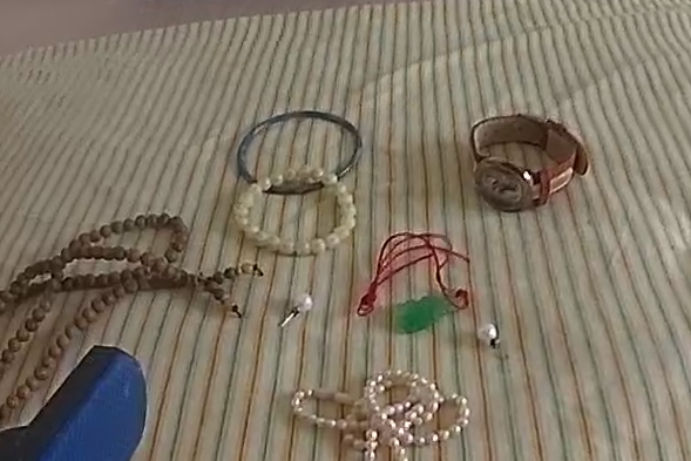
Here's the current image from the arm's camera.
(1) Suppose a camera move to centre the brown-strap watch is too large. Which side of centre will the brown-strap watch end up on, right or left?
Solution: Left
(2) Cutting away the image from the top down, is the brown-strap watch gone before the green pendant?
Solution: Yes
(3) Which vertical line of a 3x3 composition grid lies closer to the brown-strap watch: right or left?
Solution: Right
